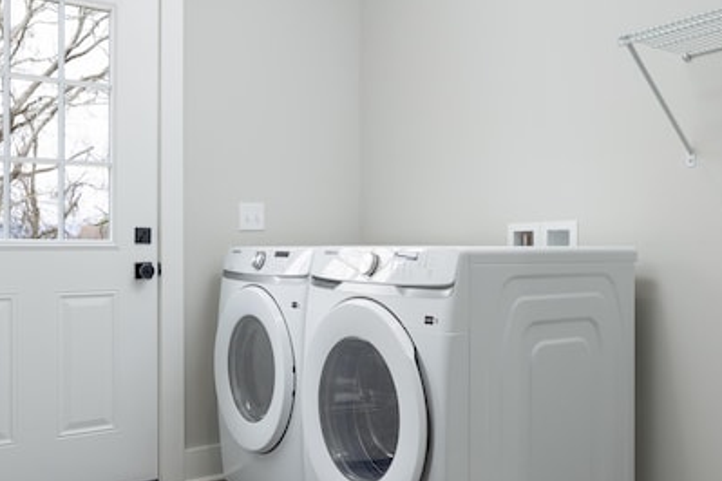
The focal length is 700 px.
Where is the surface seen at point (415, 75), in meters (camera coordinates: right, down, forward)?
(0.22, -0.66, 2.78)

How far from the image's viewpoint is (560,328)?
1.71m

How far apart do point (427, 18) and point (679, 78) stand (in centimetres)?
111

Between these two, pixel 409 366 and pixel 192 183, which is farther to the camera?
pixel 192 183

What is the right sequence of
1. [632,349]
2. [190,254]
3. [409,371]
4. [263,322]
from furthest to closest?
[190,254], [263,322], [632,349], [409,371]

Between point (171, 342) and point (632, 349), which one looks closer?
point (632, 349)

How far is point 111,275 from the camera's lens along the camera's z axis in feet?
8.08

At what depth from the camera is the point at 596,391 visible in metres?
1.79

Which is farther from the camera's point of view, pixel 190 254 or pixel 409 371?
pixel 190 254

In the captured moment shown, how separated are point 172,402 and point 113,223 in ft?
2.29

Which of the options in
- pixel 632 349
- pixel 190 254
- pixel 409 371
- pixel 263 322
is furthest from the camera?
pixel 190 254

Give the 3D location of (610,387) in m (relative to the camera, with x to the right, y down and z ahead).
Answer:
(0.64, 0.38, 1.82)

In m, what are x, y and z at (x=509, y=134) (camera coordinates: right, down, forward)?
(0.50, -0.36, 2.35)

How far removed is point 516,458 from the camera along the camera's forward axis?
1.62m

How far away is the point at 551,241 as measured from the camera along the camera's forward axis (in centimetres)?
218

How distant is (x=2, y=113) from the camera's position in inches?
89.9

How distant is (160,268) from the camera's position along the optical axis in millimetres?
2557

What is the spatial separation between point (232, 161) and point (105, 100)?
1.72 feet

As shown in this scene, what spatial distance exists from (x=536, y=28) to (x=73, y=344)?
6.18ft

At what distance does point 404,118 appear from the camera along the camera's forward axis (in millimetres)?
2852

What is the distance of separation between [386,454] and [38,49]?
177 centimetres

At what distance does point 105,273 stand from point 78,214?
229 mm

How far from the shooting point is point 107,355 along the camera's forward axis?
246 centimetres
